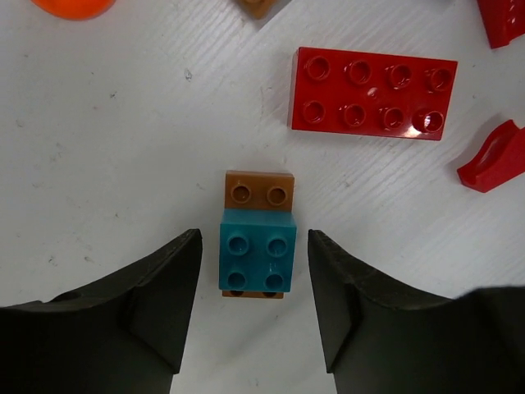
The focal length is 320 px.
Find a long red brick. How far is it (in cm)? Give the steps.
Pixel: (374, 93)
Edge pixels: (290, 87), (450, 100)
Size in the image = sqrt((450 - 290)^2 + (100 - 87)^2) = 161 px
Real size: about 6.5 cm
Distance = focal length * real size / size in the image = 320 * 6.5 / 161 = 12.9 cm
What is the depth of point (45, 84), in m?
0.140
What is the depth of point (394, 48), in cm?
14.0
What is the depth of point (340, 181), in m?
0.157
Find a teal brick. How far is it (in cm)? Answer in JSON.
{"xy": [257, 261], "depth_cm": 13.3}
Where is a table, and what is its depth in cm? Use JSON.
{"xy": [107, 148], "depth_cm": 14.9}
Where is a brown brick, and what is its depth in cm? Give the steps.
Pixel: (259, 189)
Edge pixels: (224, 189), (292, 192)
Size in the image = sqrt((292 - 224)^2 + (192 - 189)^2) = 68 px
Real size: about 3.1 cm
Distance = focal length * real size / size in the image = 320 * 3.1 / 68 = 14.6 cm
